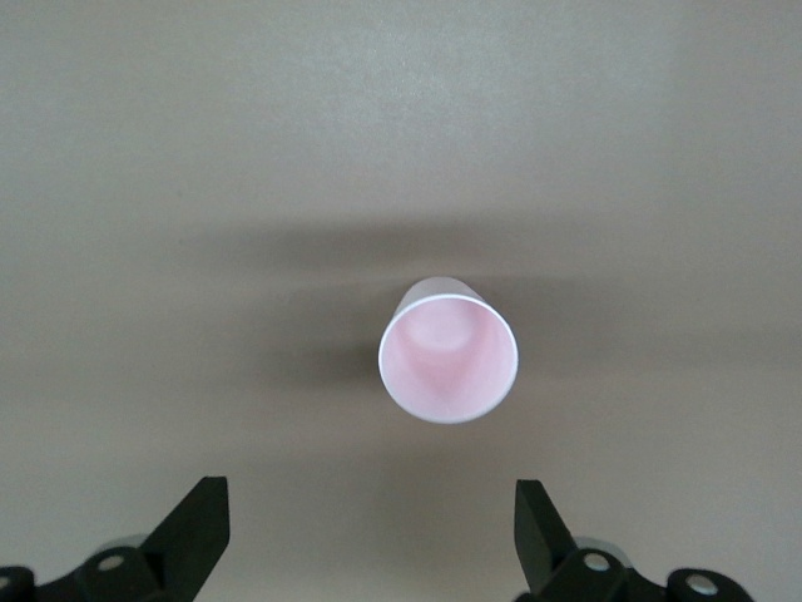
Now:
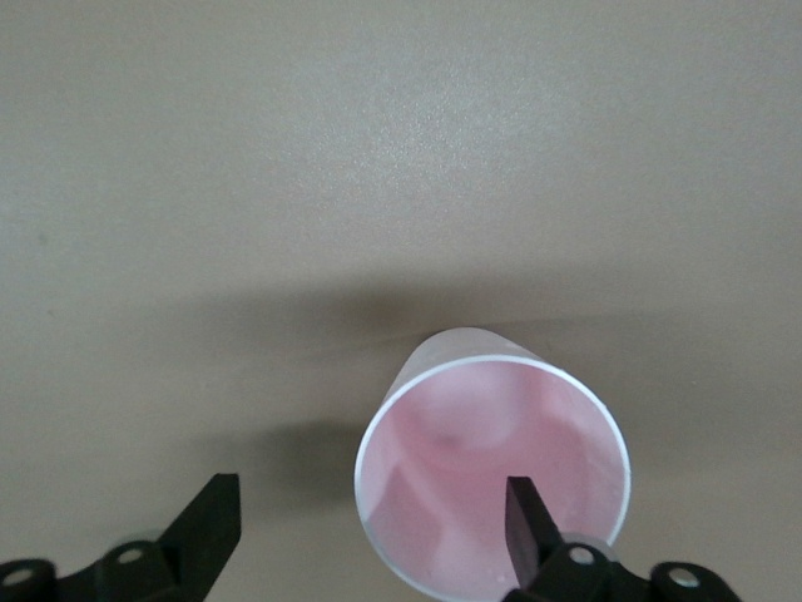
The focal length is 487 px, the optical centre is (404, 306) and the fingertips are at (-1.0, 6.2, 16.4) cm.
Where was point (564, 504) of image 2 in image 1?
[480, 385]
